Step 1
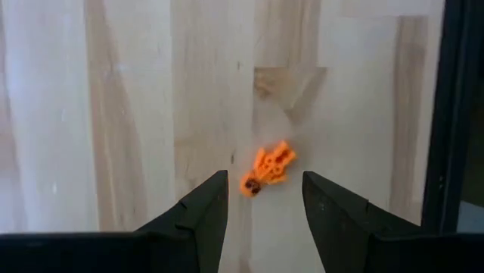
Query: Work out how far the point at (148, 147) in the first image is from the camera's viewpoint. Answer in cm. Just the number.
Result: 13.8
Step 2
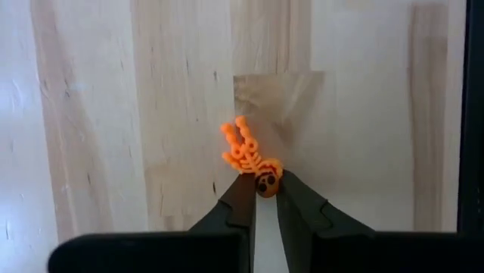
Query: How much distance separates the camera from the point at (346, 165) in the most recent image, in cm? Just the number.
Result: 11.0
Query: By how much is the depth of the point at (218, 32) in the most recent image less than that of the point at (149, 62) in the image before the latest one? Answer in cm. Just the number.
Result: 2.5
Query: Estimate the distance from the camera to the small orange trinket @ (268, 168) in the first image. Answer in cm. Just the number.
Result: 12.8
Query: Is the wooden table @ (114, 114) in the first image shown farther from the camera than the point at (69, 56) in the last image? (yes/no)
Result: Yes.
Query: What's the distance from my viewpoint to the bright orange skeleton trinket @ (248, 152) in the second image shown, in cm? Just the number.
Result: 10.5
